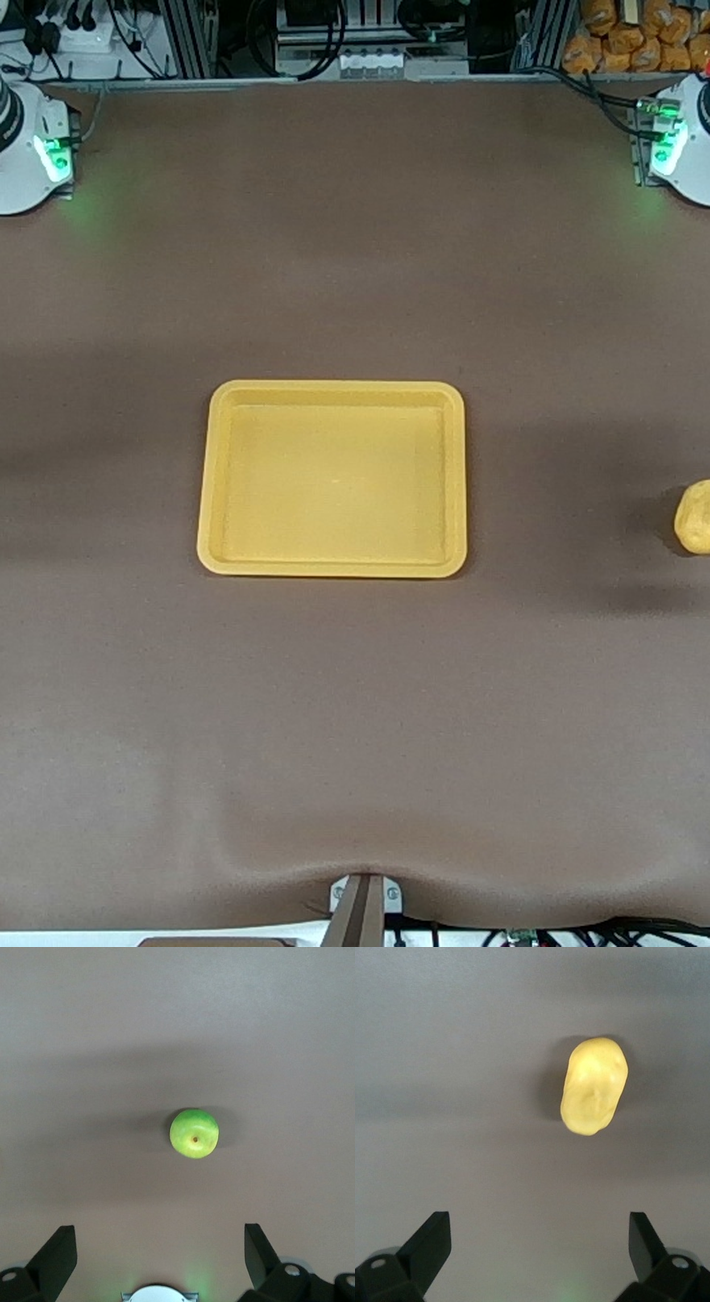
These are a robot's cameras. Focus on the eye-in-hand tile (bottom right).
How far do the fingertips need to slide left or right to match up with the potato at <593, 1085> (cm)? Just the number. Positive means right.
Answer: 4.0
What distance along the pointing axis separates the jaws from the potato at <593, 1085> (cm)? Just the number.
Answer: 11.0
